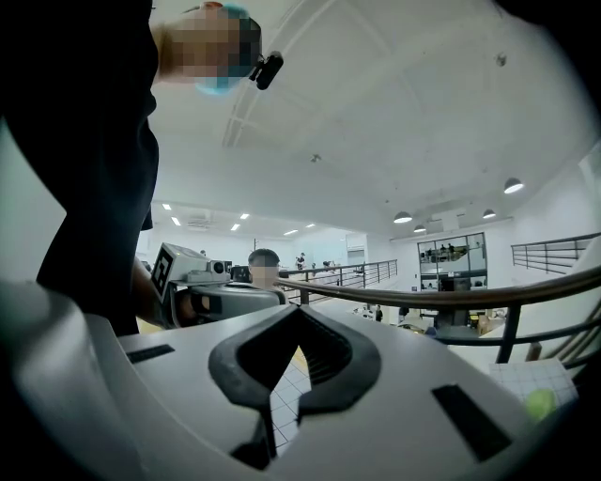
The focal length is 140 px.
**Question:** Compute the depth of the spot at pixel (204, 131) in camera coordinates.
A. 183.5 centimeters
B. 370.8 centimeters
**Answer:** A

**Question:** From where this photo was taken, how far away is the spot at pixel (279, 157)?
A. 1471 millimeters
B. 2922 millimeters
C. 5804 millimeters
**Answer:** B

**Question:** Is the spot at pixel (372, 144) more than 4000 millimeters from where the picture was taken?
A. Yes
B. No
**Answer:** B

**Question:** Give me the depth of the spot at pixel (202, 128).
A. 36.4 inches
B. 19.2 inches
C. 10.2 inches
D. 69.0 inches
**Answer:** D

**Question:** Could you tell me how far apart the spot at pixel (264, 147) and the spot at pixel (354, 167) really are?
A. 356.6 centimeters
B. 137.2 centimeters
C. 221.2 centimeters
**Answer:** C

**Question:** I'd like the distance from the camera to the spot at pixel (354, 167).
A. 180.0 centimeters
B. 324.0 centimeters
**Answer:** B

